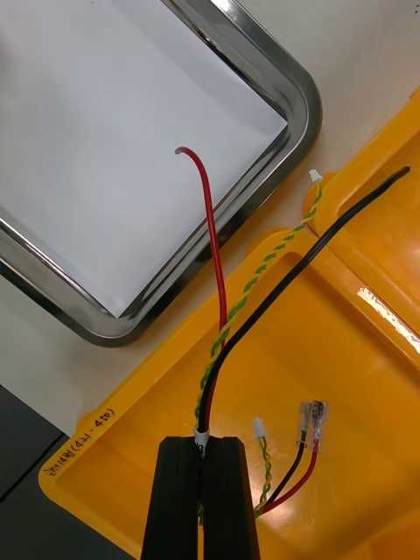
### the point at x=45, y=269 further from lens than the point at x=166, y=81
Yep.

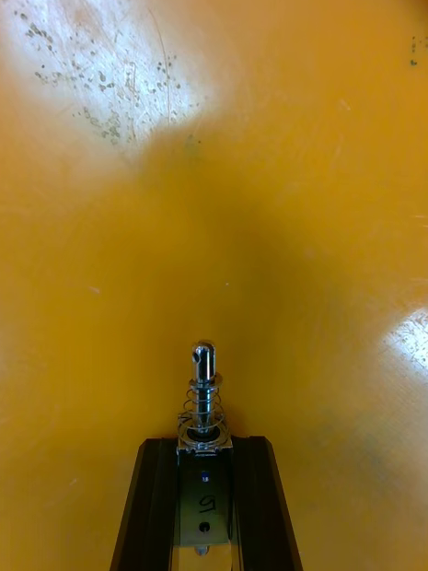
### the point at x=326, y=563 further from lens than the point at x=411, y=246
Yep.

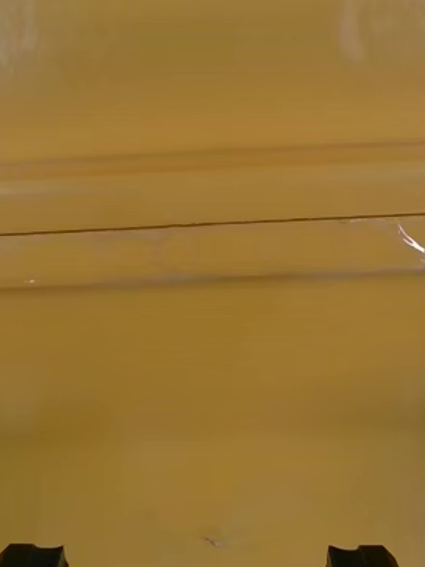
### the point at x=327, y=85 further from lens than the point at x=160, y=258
Yep.

